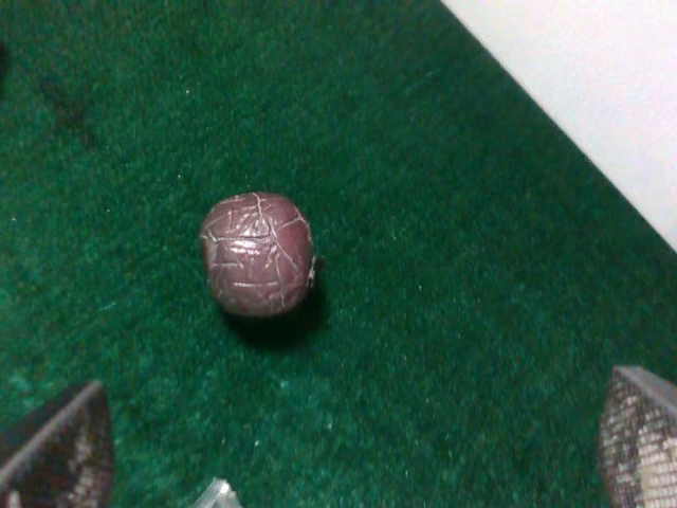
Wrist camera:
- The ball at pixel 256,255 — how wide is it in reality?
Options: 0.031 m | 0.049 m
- 0.049 m
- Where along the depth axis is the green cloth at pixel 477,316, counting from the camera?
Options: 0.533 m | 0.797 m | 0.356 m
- 0.356 m
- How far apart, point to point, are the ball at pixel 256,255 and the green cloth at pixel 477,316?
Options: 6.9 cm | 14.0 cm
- 14.0 cm
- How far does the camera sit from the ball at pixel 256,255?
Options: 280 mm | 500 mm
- 280 mm
